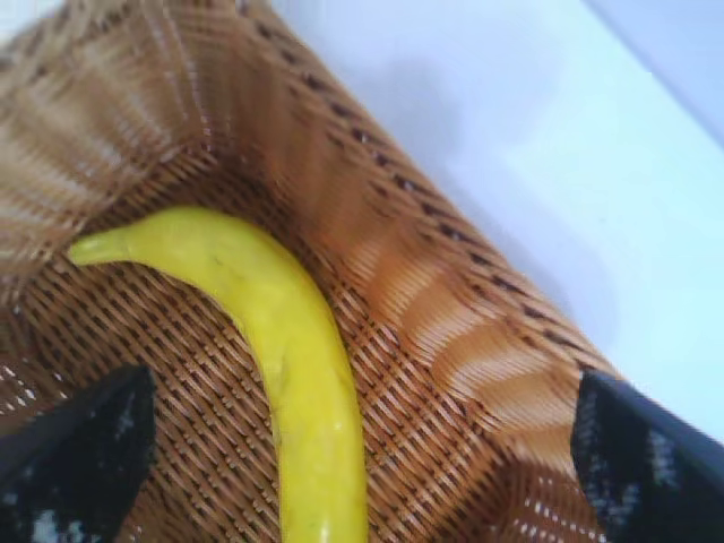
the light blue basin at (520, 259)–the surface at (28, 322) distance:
No light blue basin in view.
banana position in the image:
(282, 350)
